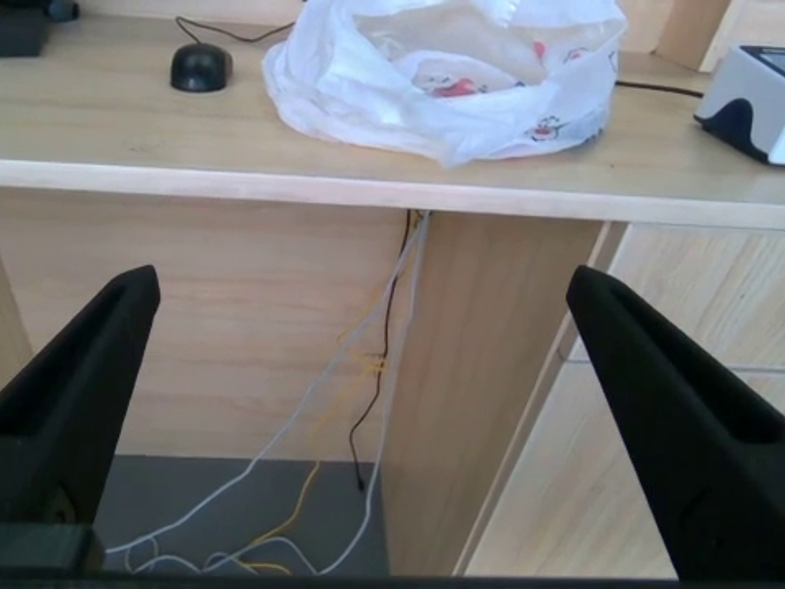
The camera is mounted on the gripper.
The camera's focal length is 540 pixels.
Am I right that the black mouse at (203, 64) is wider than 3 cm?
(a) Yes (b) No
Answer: a
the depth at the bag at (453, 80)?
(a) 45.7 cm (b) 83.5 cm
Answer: a
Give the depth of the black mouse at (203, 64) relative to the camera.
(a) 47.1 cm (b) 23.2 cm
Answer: a
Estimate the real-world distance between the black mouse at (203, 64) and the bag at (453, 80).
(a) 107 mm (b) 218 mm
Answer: b
